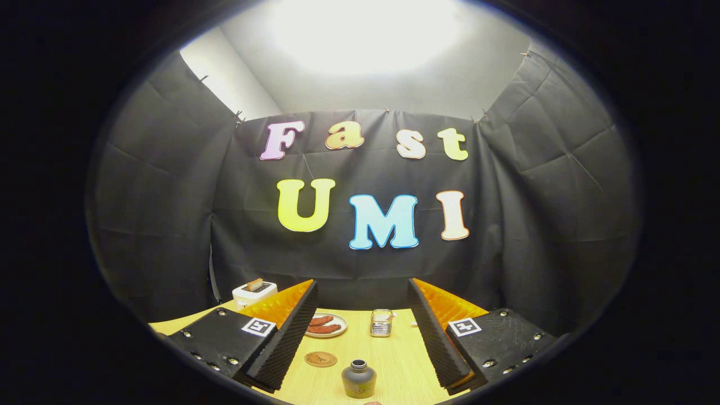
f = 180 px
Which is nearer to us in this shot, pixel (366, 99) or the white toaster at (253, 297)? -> Going with the white toaster at (253, 297).
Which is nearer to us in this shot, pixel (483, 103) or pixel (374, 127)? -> Going with pixel (374, 127).
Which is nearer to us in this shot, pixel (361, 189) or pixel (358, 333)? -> Going with pixel (358, 333).
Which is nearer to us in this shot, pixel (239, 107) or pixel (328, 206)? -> Going with pixel (328, 206).
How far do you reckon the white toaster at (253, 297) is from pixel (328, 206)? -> Close to 58.4 centimeters.
